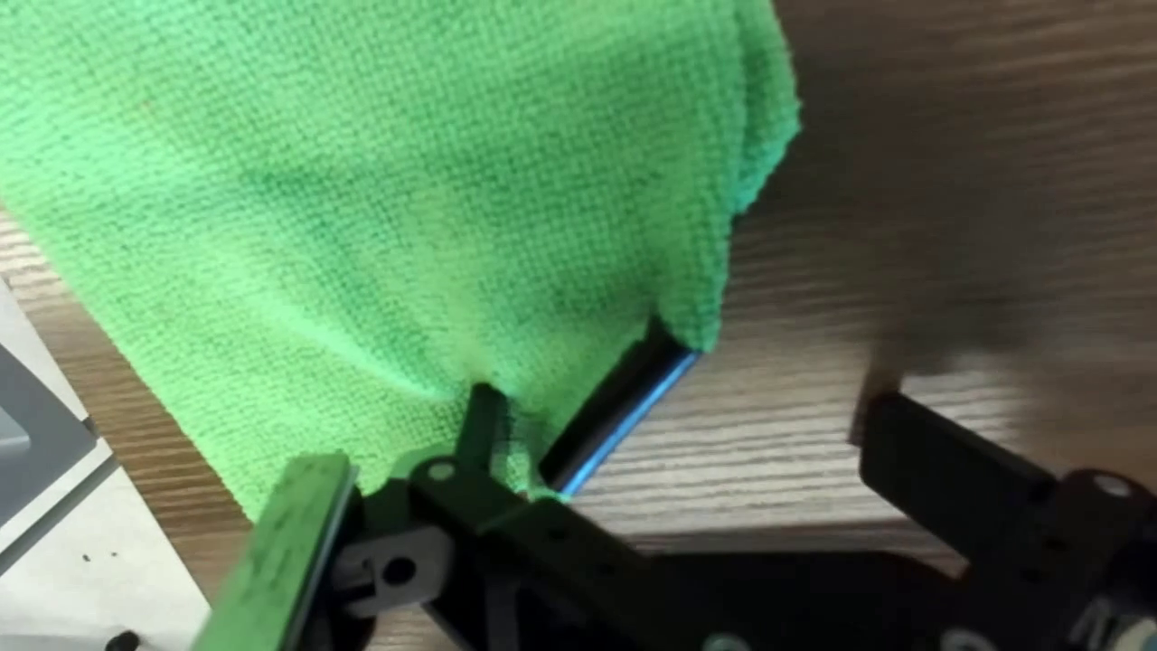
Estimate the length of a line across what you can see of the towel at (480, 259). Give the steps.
Real size ≈ 15.1 cm
Edge pixels: (49, 259), (727, 259)
Apparent size = 727 - 49 = 678 px
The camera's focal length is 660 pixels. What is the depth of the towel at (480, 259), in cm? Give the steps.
Depth = focal length × real size / apparent size = 660 × 15.1 / 678 = 14.7 cm
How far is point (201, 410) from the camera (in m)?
0.164
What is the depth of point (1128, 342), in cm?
13.5
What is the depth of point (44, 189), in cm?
14.4
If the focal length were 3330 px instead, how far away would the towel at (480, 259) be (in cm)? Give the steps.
Depth = focal length × real size / apparent size = 3330 × 15.1 / 678 = 74.2 cm
